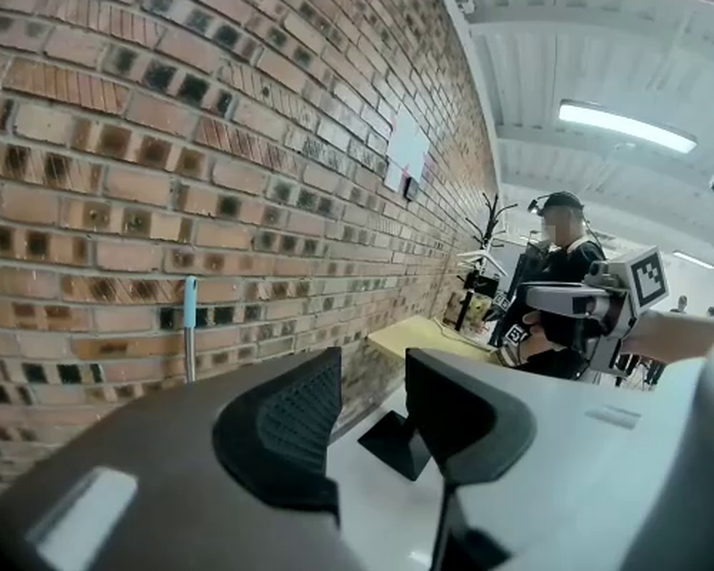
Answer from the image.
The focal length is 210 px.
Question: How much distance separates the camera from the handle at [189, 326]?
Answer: Around 37.8 centimetres.

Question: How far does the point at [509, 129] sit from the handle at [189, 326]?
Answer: ~330.4 centimetres

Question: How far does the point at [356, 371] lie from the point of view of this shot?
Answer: Estimated at 107.2 centimetres.

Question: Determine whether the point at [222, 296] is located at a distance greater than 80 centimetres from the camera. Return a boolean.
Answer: false

